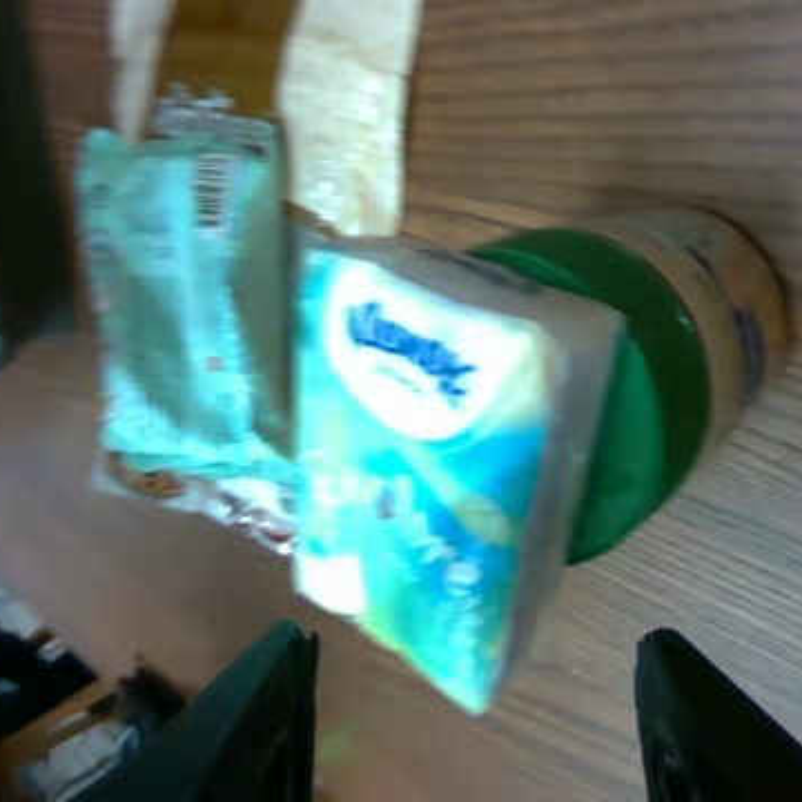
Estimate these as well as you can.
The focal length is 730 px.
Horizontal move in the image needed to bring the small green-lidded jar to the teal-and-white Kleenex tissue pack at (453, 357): left.
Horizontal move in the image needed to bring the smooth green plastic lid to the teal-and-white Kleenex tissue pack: left.
